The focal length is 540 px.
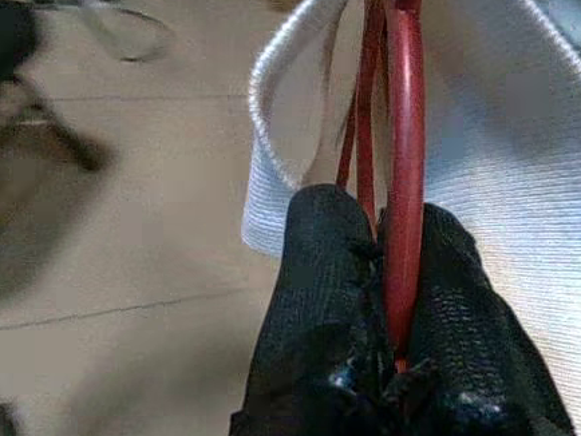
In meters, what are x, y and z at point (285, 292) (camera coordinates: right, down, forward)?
(0.000, 0.009, 0.069)

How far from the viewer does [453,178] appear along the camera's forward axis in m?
0.124

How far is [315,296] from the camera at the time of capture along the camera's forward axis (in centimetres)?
6.6

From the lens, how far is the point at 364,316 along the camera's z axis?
63 millimetres

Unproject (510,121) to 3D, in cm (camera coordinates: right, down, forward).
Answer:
(4.5, -2.0, 10.5)

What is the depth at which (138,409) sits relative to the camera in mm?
906

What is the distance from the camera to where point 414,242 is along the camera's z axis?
6.6 cm

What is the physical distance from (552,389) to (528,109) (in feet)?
0.193

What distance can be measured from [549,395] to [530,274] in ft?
0.179

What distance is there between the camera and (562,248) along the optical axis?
10.4 cm

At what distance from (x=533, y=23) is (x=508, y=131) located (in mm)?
25

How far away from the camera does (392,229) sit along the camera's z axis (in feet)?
0.220

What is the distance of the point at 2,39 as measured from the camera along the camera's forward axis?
88.0 centimetres

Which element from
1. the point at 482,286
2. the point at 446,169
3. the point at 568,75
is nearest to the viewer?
the point at 482,286

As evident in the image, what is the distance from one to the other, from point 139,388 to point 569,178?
0.917 m

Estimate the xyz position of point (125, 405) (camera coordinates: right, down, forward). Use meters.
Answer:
(-0.258, 0.294, 0.905)

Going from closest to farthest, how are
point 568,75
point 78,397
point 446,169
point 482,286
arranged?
point 482,286 → point 568,75 → point 446,169 → point 78,397

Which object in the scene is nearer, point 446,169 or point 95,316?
point 446,169

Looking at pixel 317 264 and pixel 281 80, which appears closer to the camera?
pixel 317 264

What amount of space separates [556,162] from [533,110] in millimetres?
11

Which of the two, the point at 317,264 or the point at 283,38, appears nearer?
the point at 317,264

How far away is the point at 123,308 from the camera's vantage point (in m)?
0.989
